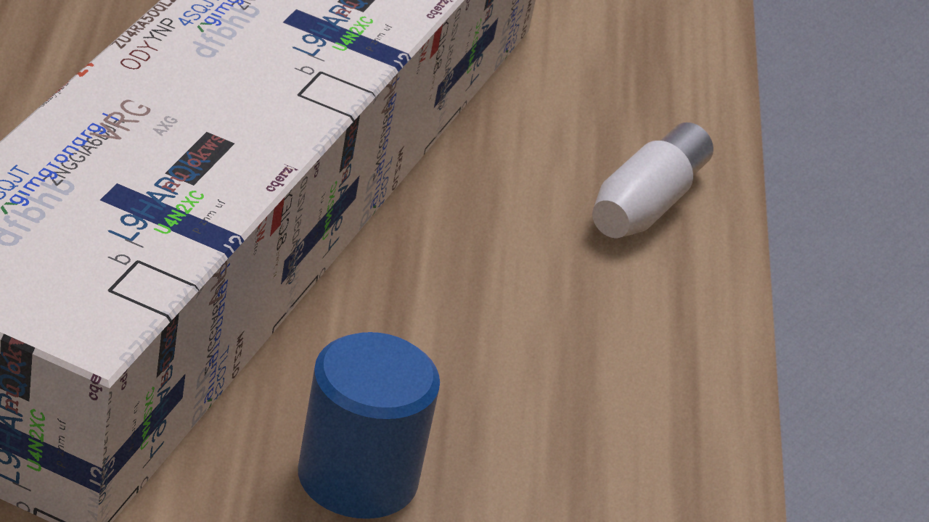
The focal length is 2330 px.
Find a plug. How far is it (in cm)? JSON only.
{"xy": [651, 181], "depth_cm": 48.5}
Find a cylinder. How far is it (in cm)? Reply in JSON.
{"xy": [367, 425], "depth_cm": 39.8}
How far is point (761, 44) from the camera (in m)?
2.334
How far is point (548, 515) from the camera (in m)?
0.423
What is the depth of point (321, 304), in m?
0.458
